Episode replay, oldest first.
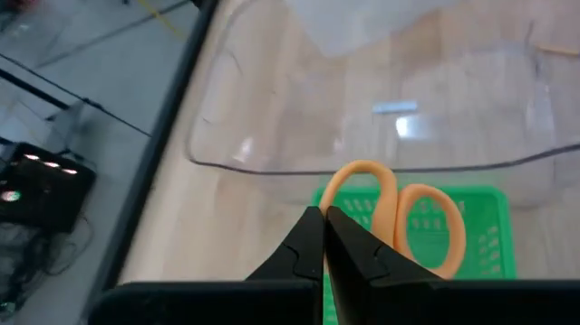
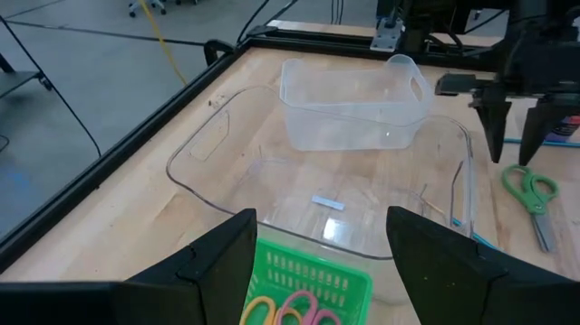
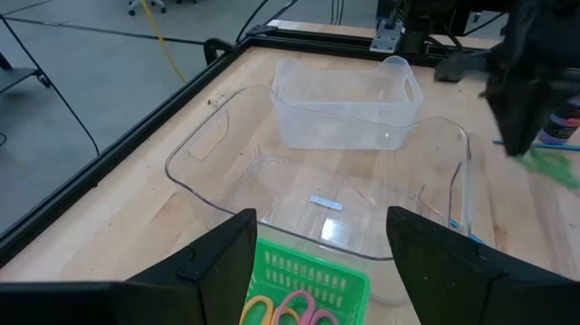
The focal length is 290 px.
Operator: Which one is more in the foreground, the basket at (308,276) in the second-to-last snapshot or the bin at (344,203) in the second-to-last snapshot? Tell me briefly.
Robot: The basket is nearer.
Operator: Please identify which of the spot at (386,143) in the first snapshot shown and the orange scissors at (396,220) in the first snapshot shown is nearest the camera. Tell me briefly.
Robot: The orange scissors at (396,220) in the first snapshot shown.
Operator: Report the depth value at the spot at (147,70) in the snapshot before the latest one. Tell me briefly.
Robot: Maybe 2611 mm.
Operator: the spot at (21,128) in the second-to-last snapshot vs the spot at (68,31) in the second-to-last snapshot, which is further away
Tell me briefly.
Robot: the spot at (68,31) in the second-to-last snapshot
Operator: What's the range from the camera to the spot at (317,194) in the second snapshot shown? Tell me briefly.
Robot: 366 mm or so.
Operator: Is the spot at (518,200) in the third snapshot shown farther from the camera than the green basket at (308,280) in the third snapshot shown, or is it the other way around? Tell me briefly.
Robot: The spot at (518,200) in the third snapshot shown sits farther back.
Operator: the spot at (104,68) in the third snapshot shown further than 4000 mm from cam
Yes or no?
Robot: no
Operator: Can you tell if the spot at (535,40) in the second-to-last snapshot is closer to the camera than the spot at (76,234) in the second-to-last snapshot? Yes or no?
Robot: yes
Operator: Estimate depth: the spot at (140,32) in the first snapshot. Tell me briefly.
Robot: It's about 3026 mm away.
